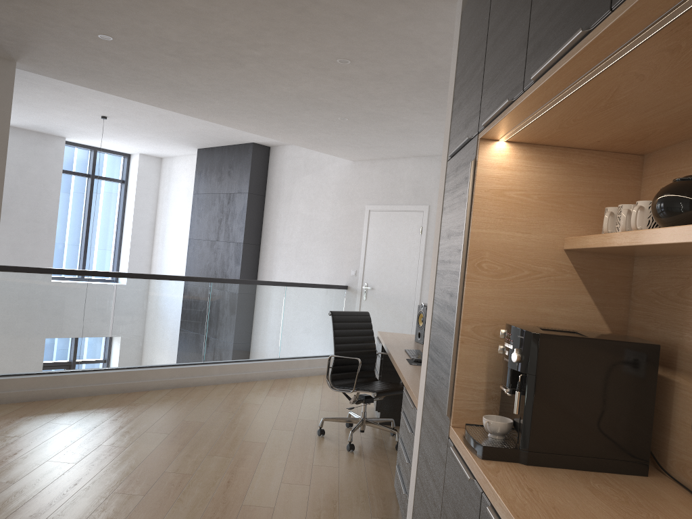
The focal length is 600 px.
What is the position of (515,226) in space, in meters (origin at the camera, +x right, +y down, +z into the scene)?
(0.60, -0.12, 2.12)

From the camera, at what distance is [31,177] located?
9.63m

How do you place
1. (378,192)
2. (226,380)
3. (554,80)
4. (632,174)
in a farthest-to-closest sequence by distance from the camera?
1. (378,192)
2. (226,380)
3. (632,174)
4. (554,80)

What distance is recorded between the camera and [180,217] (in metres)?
10.6

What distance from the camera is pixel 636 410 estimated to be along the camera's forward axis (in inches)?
69.5

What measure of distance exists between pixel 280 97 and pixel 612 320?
3572mm

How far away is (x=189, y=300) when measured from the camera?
19.8 feet

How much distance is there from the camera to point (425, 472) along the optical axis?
8.31 ft

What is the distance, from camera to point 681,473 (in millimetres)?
1730

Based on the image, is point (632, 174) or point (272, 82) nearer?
point (632, 174)

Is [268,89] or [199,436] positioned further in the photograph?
[268,89]

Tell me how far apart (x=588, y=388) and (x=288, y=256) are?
690 cm

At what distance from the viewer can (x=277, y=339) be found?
22.6 ft

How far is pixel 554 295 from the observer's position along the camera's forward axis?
212 centimetres

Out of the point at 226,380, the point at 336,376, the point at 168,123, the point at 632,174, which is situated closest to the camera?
the point at 632,174

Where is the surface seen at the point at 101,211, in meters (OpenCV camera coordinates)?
(-4.47, -0.87, 10.94)

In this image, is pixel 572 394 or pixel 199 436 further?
pixel 199 436

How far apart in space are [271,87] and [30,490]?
3180 millimetres

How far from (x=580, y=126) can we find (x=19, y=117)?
8.82 m

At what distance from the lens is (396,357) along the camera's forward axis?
14.0 ft

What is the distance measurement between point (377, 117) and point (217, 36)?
1.96 metres

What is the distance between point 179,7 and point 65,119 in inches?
233

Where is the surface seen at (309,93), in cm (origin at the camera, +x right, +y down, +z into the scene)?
(-29, -132, 476)
